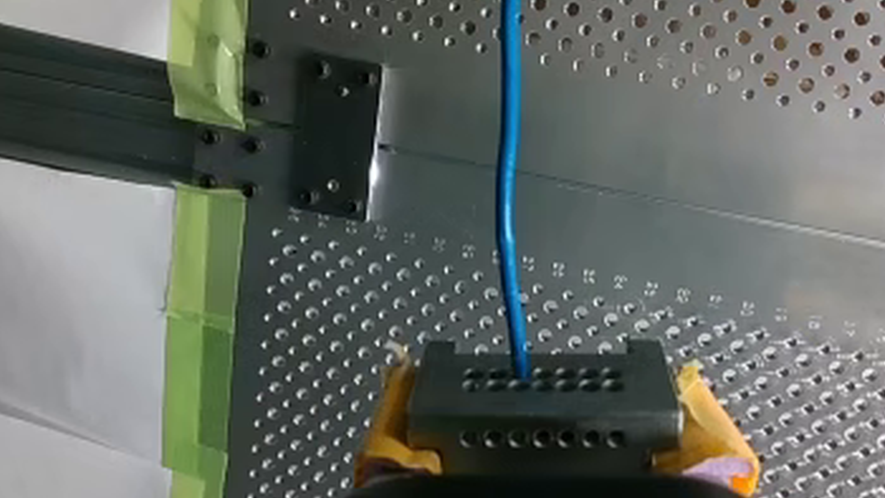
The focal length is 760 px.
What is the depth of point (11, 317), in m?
0.565
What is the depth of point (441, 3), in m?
0.459
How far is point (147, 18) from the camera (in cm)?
48.6
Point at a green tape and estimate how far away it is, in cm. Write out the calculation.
Location: (218, 72)
Opposite edges: (171, 42), (244, 45)
Size in pixels = sqrt((244 - 171)**2 + (45 - 42)**2) = 73 px
True size ~ 4.7 cm
Depth = focal length * true size / size in pixels = 760 * 4.7 / 73 = 48.9 cm
